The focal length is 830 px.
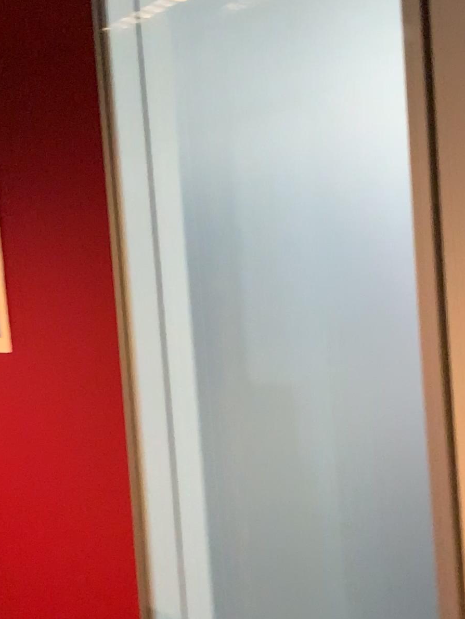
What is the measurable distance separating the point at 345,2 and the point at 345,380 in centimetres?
37

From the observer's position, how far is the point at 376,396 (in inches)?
30.5

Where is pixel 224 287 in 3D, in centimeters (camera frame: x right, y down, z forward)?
(-1, -3, 105)

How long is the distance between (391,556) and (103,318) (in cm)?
47

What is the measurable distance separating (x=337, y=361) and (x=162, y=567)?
38cm

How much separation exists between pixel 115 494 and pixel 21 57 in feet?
1.99

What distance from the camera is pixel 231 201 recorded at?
1.03m

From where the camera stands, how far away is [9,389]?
125 centimetres

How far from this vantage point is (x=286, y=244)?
3.05 feet

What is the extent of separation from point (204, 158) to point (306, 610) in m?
0.56

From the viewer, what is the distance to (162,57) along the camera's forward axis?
1.03 metres

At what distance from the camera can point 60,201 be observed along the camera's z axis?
1100 mm

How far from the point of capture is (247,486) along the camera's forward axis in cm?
105

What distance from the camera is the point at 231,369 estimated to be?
1046 mm

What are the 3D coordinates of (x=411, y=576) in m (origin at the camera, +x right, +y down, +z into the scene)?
(0.15, 0.23, 0.71)

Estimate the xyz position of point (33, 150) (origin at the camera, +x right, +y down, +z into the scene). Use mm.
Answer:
(-272, -216, 1132)

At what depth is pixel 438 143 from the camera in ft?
2.11
